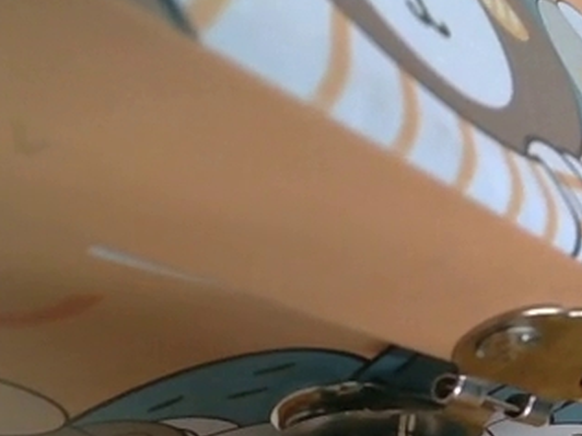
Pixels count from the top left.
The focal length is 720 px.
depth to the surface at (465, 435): 0.08 meters.
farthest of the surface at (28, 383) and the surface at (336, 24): The surface at (28, 383).
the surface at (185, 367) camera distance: 0.06 meters.
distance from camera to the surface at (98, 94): 0.04 meters.
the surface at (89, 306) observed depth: 0.05 meters.
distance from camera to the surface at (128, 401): 0.07 meters.
